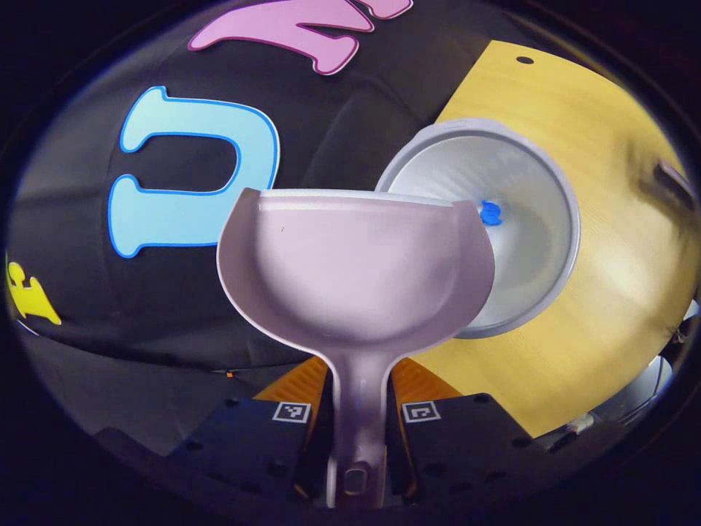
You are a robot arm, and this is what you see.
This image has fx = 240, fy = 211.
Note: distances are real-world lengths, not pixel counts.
Q1. Based on this photo, what's the distance between the spot at pixel (295, 255) and the spot at pixel (397, 396)? Round it. Reply in plain English.
A1. The 3D distance between the spot at pixel (295, 255) and the spot at pixel (397, 396) comes to 12 cm.

Q2. farther from camera: the spot at pixel (403, 221) than the spot at pixel (490, 384)? (yes/no)
A2. no

Q3. What's the depth of the spot at pixel (397, 396) in this frame? Round it. Reply in plain English.
A3. The spot at pixel (397, 396) appears at a camera distance of 8 cm.

Q4. The spot at pixel (295, 255) — depth? Round it. Reply in plain English.
A4. Measured from the camera, the spot at pixel (295, 255) is 16 cm away.

Q5. Work out how far the spot at pixel (437, 412) is from the camera's viewpoint. Round it. Reply in plain English.
A5. The scene depth at the spot at pixel (437, 412) is 6 cm.

Q6. between the spot at pixel (366, 207) and the spot at pixel (357, 417) which is further from camera
Reply in plain English.
A6. Of the spot at pixel (366, 207) and the spot at pixel (357, 417), the one farther from the camera is the spot at pixel (366, 207).

Q7. The spot at pixel (437, 412) from the spot at pixel (490, 384), distance? Round it. Reply in plain English.
A7. The distance from the spot at pixel (437, 412) to the spot at pixel (490, 384) is 34 cm.

